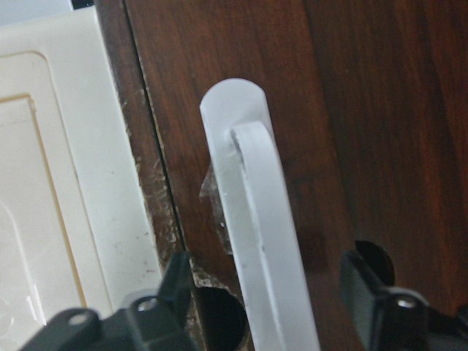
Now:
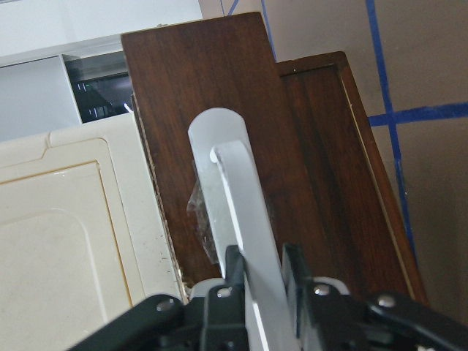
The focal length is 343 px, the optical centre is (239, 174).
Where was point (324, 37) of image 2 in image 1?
out of view
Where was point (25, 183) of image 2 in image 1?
out of view
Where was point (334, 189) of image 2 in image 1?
[451, 166]
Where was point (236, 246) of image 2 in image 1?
moved
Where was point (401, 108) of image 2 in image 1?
out of view
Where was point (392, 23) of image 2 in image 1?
out of view
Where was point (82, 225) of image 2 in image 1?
[7, 210]
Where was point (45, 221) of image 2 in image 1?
out of view
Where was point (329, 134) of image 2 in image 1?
[453, 66]
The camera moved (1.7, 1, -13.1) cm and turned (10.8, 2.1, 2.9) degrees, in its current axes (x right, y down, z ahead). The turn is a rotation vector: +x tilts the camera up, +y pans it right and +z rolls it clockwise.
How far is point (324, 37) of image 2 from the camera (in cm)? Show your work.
In image 1: out of view, so can't triangulate
Estimated depth ≈ 35.4 cm
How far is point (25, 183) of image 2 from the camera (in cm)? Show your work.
In image 1: out of view, so can't triangulate
Estimated depth ≈ 27.5 cm
